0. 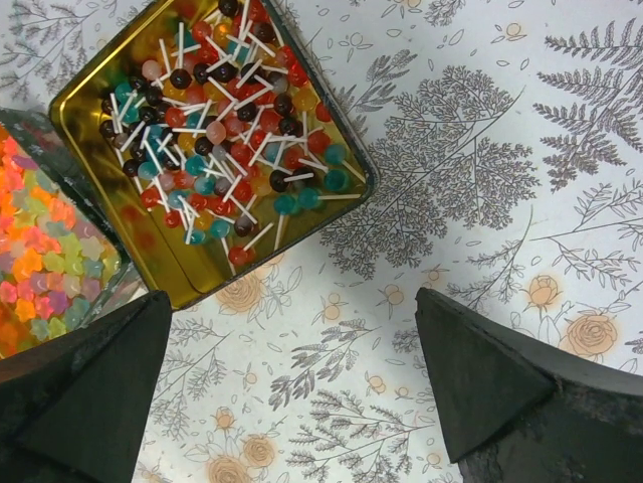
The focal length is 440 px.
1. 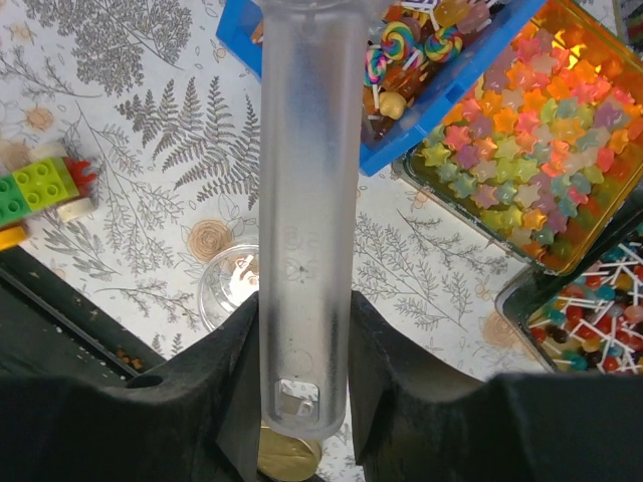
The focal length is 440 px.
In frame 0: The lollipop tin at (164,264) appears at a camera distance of 306 mm.
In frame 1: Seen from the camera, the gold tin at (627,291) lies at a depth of 411 mm.
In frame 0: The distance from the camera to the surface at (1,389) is 64 mm.
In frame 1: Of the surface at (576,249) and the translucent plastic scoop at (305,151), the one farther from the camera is the surface at (576,249).
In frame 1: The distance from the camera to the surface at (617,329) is 416 mm.
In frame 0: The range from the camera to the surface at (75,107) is 298 mm.
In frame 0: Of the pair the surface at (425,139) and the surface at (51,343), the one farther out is the surface at (425,139).
